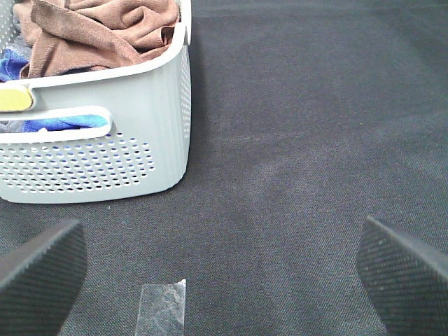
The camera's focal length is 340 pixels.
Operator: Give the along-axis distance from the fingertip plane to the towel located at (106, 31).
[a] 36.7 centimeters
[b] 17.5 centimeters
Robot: [a]
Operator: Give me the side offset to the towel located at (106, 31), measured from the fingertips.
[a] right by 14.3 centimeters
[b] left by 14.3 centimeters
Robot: [b]
